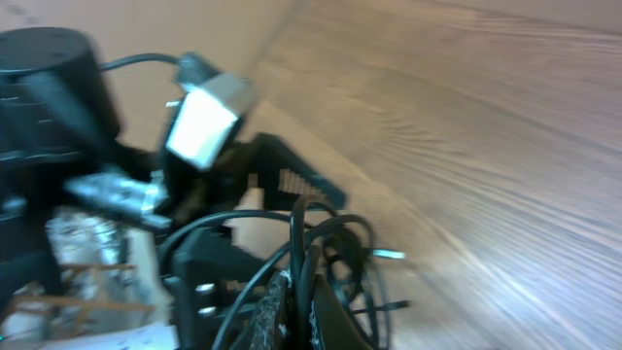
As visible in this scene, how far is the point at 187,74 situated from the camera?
172 mm

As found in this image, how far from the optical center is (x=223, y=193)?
210mm

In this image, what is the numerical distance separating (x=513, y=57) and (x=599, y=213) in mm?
279

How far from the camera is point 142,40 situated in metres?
0.744

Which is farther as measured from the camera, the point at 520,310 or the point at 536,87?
the point at 536,87

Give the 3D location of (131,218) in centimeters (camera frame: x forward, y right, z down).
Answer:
(20.1, -11.3, 2.9)

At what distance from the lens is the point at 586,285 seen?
0.369m

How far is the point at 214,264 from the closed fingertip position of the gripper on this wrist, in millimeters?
79

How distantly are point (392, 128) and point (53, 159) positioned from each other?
519 millimetres

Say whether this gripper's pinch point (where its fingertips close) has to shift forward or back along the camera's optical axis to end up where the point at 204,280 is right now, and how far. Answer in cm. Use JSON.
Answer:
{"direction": "forward", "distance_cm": 6.7}

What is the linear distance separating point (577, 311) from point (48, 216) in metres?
0.530

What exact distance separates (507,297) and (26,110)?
50.9 cm

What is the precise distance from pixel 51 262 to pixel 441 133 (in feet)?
1.756

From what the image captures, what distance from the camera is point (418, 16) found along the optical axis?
667mm

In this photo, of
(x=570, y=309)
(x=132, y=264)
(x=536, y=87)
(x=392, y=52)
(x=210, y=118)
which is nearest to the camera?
(x=210, y=118)

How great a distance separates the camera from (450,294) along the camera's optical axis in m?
0.440

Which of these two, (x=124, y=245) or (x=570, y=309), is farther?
(x=124, y=245)

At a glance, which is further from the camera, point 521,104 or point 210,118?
point 521,104

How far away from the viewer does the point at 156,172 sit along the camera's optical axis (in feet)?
0.672

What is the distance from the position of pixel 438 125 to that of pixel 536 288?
0.922 ft

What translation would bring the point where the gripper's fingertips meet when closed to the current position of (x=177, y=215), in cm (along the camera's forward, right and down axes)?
(9.0, -7.7, -1.0)

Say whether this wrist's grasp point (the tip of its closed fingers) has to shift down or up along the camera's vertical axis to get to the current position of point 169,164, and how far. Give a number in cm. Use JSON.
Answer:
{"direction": "up", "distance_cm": 4.0}

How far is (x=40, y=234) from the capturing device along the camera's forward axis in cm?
20.3

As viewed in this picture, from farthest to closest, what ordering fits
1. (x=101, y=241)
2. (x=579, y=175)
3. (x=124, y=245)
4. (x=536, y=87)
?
(x=101, y=241)
(x=124, y=245)
(x=536, y=87)
(x=579, y=175)

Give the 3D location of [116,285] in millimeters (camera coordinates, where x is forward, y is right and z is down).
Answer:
(2336, -1435, 836)

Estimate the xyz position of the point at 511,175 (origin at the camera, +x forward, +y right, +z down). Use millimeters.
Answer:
(457, 297, 3)

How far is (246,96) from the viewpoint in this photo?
169 mm
